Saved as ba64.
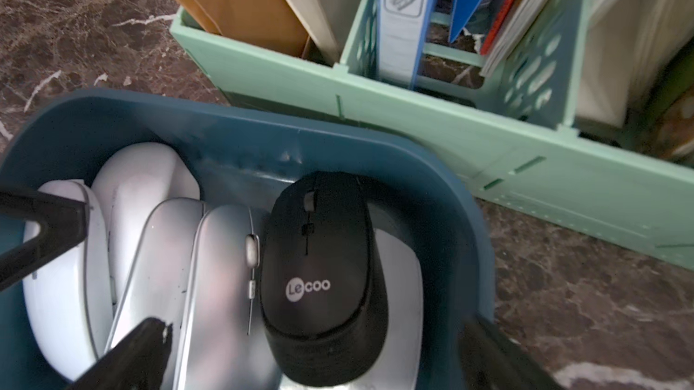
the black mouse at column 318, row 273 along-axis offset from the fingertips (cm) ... 4
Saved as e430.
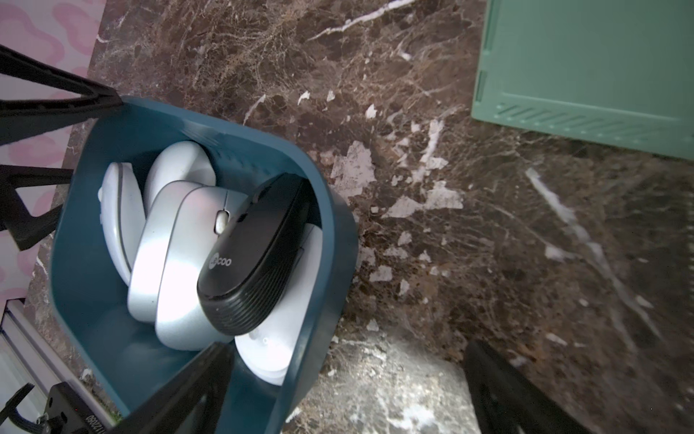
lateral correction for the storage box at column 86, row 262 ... left
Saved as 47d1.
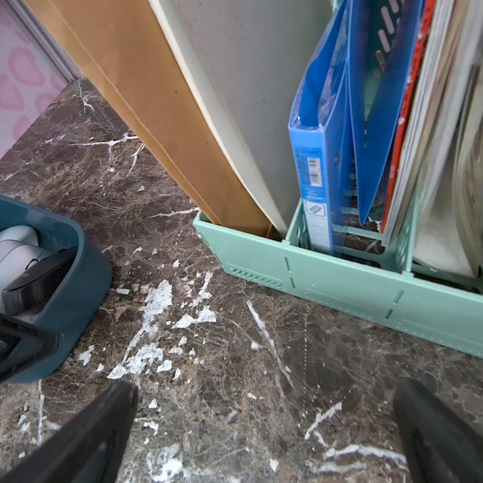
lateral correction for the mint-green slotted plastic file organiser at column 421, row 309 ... right
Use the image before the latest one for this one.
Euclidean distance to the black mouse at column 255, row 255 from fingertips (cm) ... 6
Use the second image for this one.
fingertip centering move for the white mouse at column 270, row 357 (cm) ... 4 to the left; 4 down
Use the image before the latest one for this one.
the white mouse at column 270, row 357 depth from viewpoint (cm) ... 13
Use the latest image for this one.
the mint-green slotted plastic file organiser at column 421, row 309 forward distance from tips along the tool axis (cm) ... 9
